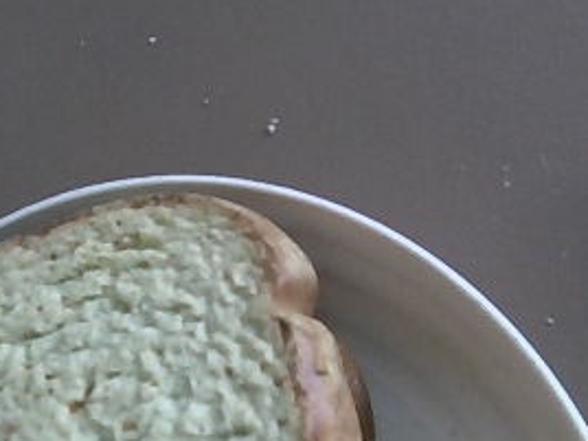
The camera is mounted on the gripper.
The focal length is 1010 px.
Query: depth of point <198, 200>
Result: Estimated at 192 mm.
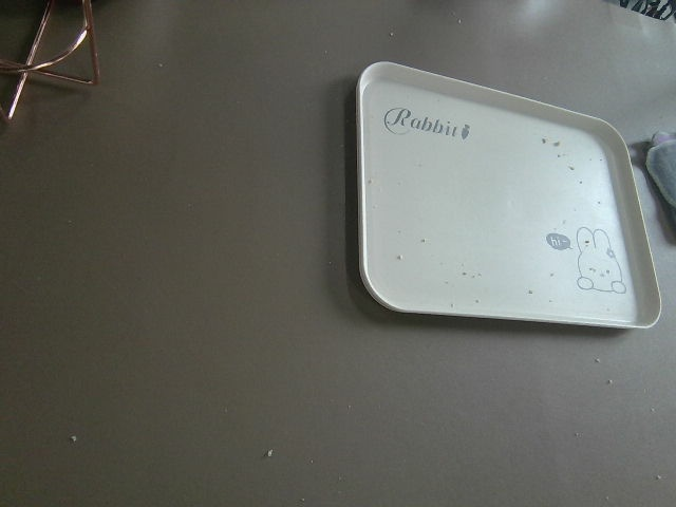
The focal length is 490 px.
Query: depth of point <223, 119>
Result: Estimated at 368 mm.
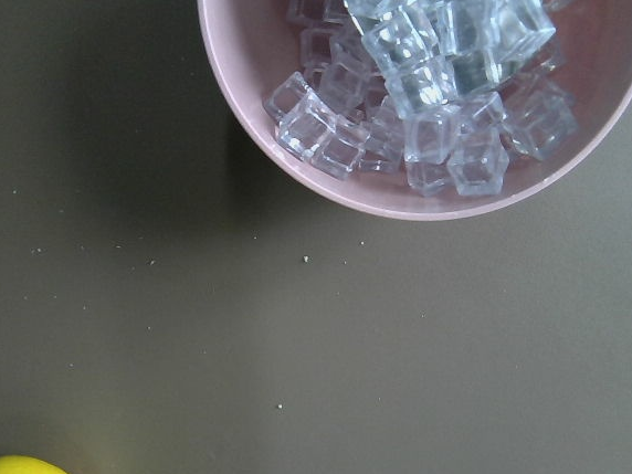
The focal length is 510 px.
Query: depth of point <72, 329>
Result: Estimated at 333 mm.
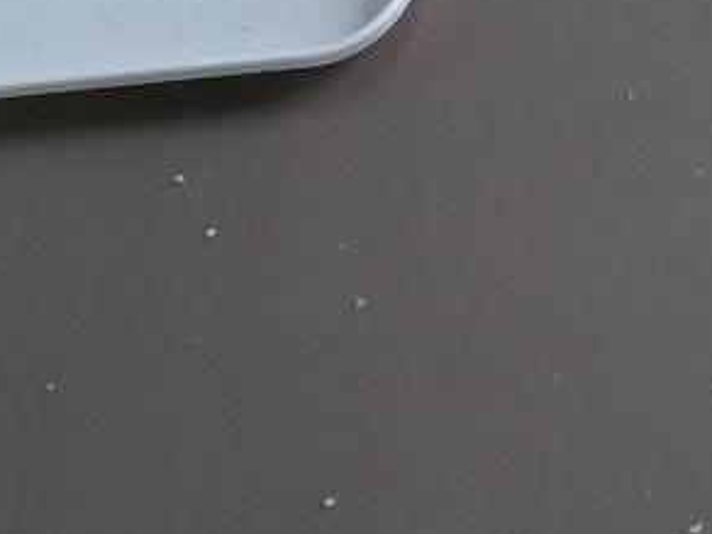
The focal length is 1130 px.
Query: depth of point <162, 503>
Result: Estimated at 321 mm.
